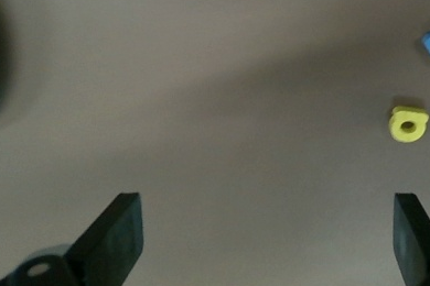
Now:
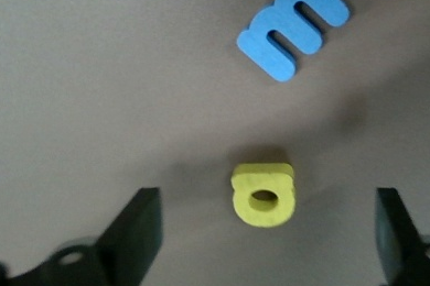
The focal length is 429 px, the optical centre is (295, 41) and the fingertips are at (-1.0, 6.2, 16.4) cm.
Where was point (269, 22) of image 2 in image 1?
out of view
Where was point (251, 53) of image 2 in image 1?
out of view
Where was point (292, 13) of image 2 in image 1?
out of view
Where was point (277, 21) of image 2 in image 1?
out of view
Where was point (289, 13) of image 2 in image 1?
out of view
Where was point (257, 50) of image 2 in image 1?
out of view
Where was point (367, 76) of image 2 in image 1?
out of view
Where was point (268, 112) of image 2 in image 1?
[425, 80]
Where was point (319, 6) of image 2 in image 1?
out of view
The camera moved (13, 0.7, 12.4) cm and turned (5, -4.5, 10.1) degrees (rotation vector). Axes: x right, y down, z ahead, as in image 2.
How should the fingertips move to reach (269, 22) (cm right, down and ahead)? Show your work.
In image 1: out of view, so can't triangulate
Estimated depth: about 14.8 cm
Right of the camera = (x - centre x) * depth / focal length = (269 - 295) * 14.8 / 429 = -0.9 cm
Down from the camera = (y - centre y) * depth / focal length = (22 - 41) * 14.8 / 429 = -0.7 cm
From the fingertips = (right, down, depth) - fingertips = (-0.9, -0.7, 14.8) - (-1.0, 6.2, 16.4) = (0.1, -6.9, -1.6) cm
Would the fingertips close on that exact spot? no
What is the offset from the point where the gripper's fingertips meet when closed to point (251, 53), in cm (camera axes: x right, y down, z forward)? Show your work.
In image 1: out of view, so can't triangulate
Estimated depth: about 15.2 cm
Right of the camera = (x - centre x) * depth / focal length = (251 - 295) * 15.2 / 429 = -1.6 cm
Down from the camera = (y - centre y) * depth / focal length = (53 - 41) * 15.2 / 429 = 0.4 cm
From the fingertips = (right, down, depth) - fingertips = (-1.6, 0.4, 15.2) - (-1.0, 6.2, 16.4) = (-0.6, -5.8, -1.2) cm
Would the fingertips close on that exact spot? no
